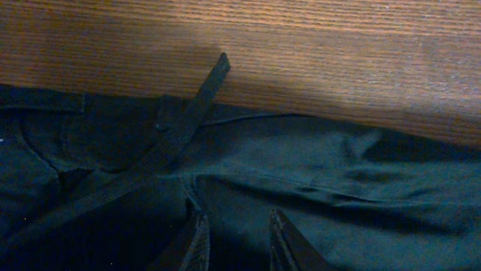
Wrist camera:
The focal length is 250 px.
Input: Please find the distance between the narrow black strap at (188, 113) and the gripper's fingertips.
Output: 5.8 centimetres
